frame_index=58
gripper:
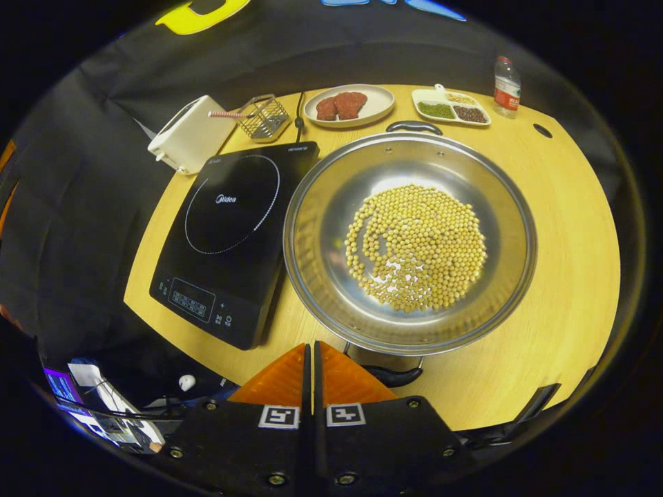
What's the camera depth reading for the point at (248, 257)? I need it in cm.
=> Looks like 27.6 cm.
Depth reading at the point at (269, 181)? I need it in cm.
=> Its depth is about 31.2 cm.
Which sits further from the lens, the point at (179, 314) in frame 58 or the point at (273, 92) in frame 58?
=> the point at (273, 92) in frame 58
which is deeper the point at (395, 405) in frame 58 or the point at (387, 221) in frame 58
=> That would be the point at (387, 221) in frame 58.
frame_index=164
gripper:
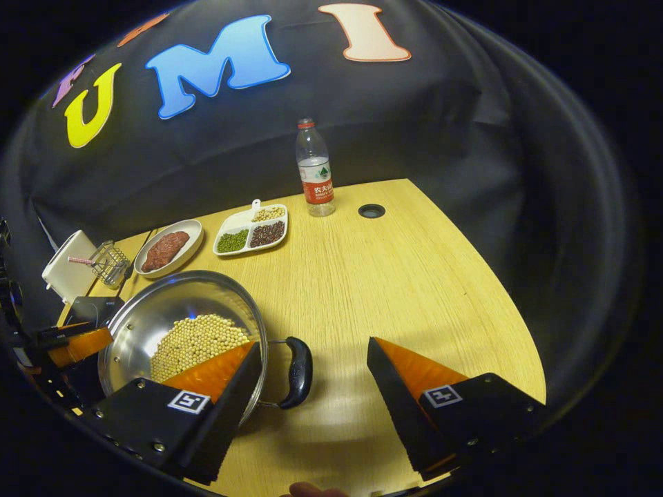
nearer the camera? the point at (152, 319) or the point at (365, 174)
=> The point at (152, 319) is closer.
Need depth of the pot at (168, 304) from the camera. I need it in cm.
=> About 27.0 cm.
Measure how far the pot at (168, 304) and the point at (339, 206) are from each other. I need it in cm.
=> roughly 41.3 cm
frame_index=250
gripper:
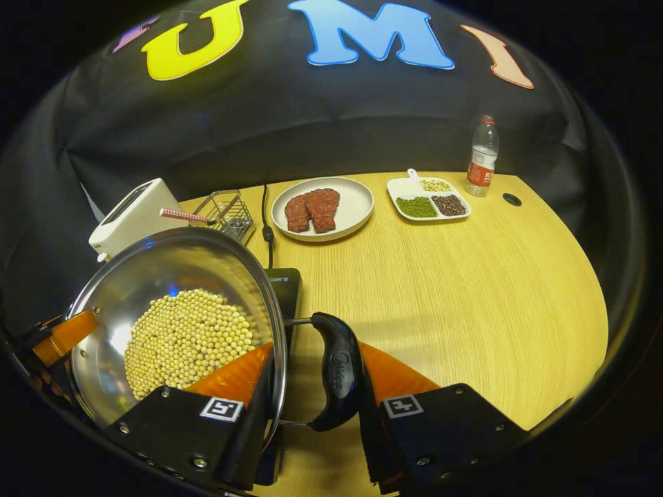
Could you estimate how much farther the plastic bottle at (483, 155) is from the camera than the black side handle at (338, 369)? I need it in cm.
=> Close to 26.7 cm.
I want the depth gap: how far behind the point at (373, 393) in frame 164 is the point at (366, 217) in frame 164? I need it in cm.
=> The point at (366, 217) in frame 164 is farther by 26.0 cm.
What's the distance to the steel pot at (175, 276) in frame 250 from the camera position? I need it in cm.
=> That's 20.5 cm.
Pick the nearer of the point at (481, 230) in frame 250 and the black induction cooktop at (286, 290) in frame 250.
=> The black induction cooktop at (286, 290) in frame 250 is nearer.
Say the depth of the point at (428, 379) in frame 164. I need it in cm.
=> The point at (428, 379) in frame 164 sits about 8.6 cm away.
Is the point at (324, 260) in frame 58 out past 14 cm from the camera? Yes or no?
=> Yes.
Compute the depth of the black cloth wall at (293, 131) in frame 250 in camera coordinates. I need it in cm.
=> Its depth is about 47.3 cm.
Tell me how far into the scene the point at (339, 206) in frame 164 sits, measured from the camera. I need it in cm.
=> Roughly 49.9 cm from the viewpoint.
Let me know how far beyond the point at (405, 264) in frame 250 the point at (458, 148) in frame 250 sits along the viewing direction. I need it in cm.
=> About 13.3 cm.
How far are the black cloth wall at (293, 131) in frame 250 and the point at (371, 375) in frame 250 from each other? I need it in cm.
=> ~56.3 cm
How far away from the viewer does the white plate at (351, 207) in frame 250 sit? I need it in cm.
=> I'd say 45.2 cm.
